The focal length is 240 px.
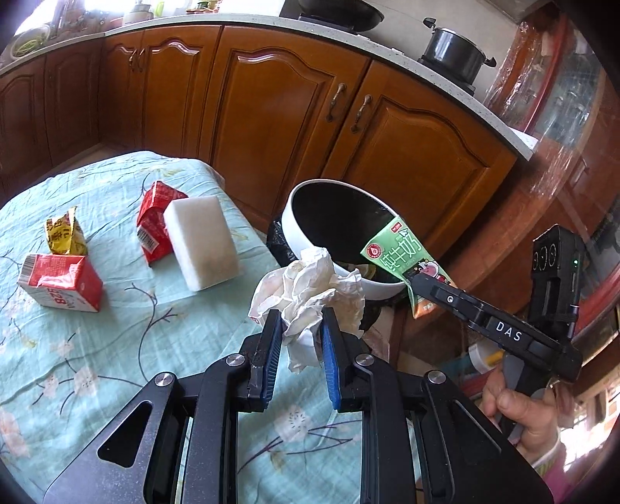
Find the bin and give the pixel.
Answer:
(291,229)

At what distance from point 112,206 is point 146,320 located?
0.173 meters

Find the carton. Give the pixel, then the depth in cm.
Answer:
[403,256], 19.9 cm

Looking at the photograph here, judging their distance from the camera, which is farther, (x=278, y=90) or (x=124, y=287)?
(x=278, y=90)

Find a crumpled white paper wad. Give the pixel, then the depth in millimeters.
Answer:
(310, 291), 126 millimeters

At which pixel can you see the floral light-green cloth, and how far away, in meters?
[116, 349], 0.144 meters

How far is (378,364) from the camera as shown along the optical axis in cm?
7.2

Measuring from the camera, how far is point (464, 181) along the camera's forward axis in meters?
0.501

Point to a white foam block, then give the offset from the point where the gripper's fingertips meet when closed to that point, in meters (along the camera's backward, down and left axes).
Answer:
[202,242], offset (-0.059, -0.045, 0.080)

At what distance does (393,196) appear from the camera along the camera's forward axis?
62.1cm

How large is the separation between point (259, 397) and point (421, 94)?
0.632 metres

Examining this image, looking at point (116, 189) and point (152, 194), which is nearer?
point (152, 194)

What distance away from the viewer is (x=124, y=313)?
0.165 meters

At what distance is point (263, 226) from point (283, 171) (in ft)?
0.798

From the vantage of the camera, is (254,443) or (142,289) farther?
(142,289)

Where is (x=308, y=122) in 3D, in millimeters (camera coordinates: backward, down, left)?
(-580, -359, -27)

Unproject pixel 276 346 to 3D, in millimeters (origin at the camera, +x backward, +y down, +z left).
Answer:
(-93, 37, 9)

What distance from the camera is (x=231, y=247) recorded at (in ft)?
0.692

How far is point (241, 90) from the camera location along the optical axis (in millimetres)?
578

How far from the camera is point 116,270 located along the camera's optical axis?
0.615 feet

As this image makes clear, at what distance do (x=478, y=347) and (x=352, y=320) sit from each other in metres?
0.823

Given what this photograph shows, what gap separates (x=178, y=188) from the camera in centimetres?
28.6

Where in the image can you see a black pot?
(453, 50)
